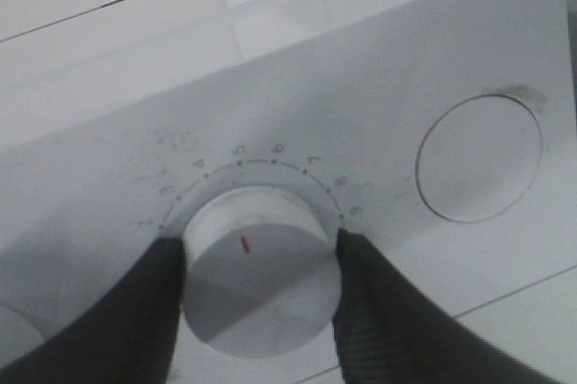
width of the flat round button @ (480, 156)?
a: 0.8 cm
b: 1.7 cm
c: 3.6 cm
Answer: c
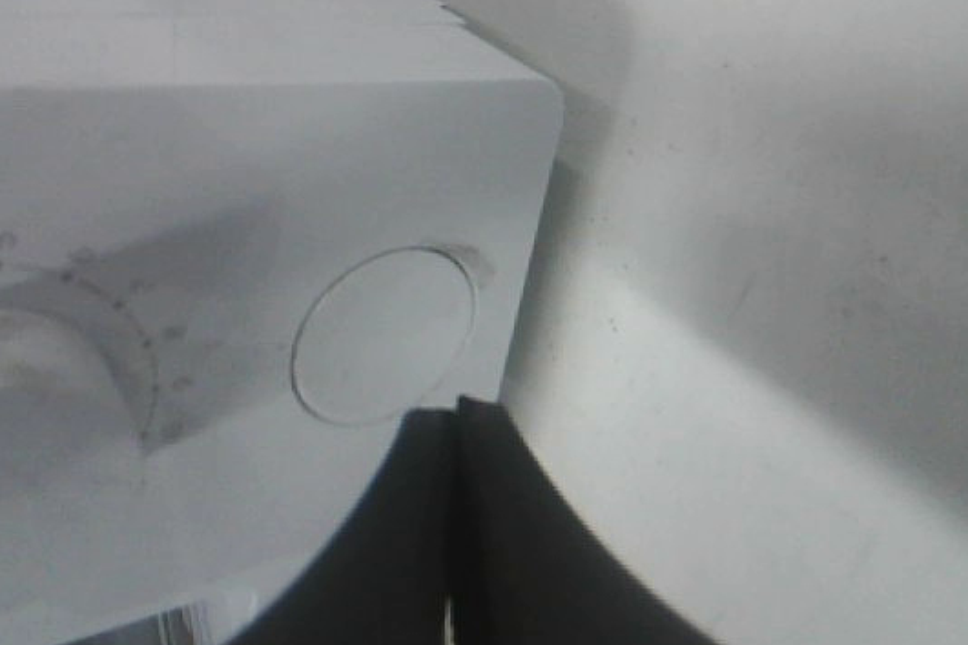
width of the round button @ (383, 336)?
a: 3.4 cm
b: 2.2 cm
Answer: a
